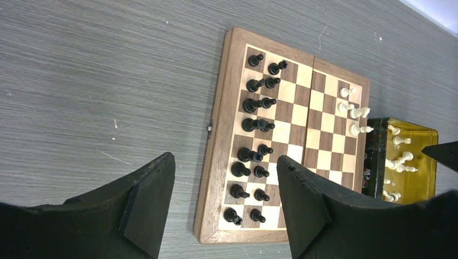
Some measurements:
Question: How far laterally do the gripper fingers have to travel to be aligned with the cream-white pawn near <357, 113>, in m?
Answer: 0.221 to the right

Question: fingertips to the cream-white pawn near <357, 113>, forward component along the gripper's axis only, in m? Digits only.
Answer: 0.195

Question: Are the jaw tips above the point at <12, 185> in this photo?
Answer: yes

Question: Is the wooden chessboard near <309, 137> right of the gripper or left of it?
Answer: right

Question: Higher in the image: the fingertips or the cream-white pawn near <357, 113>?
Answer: the cream-white pawn near <357, 113>

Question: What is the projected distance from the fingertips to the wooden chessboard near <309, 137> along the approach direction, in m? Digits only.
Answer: 0.143

